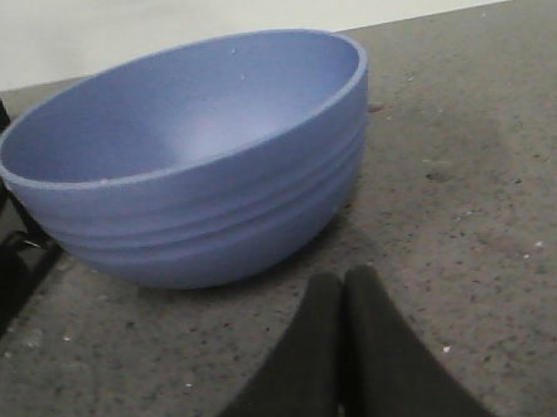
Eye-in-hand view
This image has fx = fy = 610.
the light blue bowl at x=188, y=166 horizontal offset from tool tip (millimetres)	47 to the left
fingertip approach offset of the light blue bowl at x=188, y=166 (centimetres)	7
